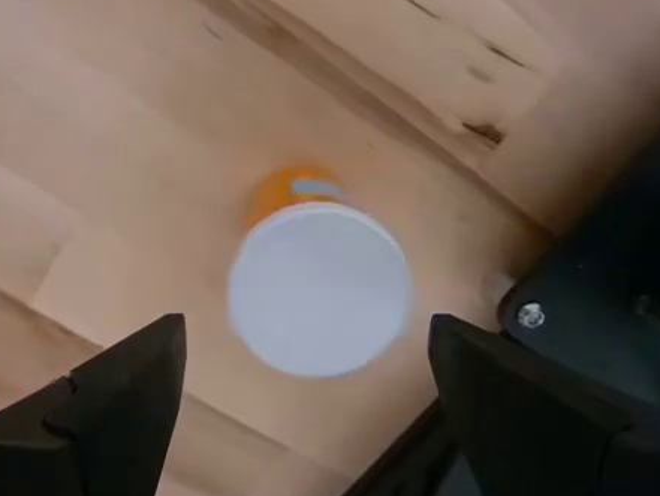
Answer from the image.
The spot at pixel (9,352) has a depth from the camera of 181 mm.
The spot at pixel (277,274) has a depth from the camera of 111 mm.
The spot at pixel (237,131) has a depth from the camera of 164 mm.
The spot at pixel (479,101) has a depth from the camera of 174 mm.
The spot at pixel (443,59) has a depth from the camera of 167 mm.
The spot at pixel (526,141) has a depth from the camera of 181 mm.
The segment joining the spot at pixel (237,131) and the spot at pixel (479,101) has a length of 84 mm.
